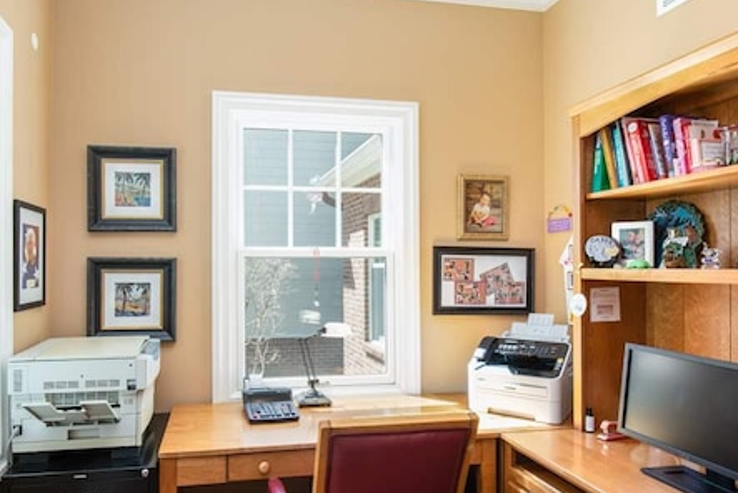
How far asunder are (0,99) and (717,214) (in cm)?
252

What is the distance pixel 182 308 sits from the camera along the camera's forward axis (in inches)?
109

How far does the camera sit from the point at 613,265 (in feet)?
7.54

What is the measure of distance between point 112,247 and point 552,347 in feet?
6.60

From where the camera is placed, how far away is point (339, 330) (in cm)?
284

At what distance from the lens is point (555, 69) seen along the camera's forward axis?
10.4 ft

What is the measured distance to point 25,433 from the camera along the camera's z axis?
1974mm

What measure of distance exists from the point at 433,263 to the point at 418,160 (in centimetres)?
53

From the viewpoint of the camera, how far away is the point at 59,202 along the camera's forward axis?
2.64 m

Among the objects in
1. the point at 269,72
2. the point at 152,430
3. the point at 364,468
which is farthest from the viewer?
the point at 269,72

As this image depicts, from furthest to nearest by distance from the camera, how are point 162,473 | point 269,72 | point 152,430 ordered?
point 269,72 > point 152,430 > point 162,473

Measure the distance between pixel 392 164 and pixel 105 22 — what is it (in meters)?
1.50

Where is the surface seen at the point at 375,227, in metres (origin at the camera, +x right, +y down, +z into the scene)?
(0.03, -0.10, 3.11)

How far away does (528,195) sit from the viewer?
3222 millimetres

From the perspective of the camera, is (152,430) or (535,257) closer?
(152,430)

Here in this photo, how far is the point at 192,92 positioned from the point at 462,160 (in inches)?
54.5

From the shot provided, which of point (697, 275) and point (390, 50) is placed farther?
point (390, 50)

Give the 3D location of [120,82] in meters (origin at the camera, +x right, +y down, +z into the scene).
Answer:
(-1.14, -0.75, 2.73)

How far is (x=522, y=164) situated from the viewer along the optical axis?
3.22 m

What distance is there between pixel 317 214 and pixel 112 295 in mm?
1053

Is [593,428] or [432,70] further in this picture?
[432,70]

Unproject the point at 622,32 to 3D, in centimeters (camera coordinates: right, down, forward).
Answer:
(110, -93, 268)

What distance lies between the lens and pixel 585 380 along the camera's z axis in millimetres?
2368
